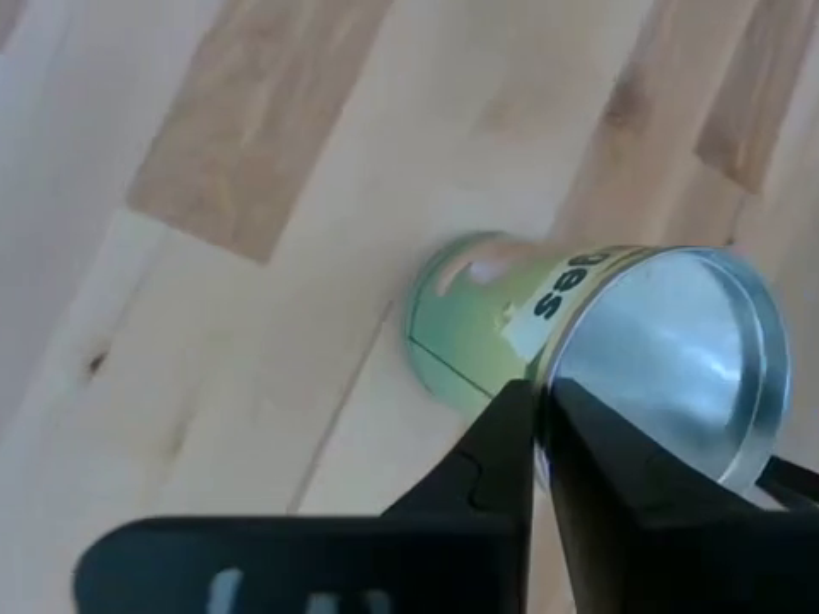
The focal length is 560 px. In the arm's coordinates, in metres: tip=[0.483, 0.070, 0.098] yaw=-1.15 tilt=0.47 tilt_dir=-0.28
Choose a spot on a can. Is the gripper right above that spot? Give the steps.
Can: at (644, 321)
Where the gripper would land: (491, 384)
Error right in the picture ≈ 0.028 m
Error up in the picture ≈ 0.016 m
Picture right, in the arm's axes = (cos(yaw), sin(yaw)) = (cos(-1.15), sin(-1.15)) = (0.408, -0.913)
Picture up, in the arm's axes = (-sin(yaw), cos(yaw)) = (0.913, 0.408)
Move = error right * picture right + error up * picture up = 0.028 * (0.408, -0.913) + 0.016 * (0.913, 0.408) = (0.026, -0.019) m
Goal = tip + move = (0.483, 0.070) + (0.026, -0.019) = (0.509, 0.051) m
Length of the move = sqrt(0.026^2 + (-0.019)^2) = 0.032 m
Lined up (within 0.02 m)? 0.032 >= 0.02, so no
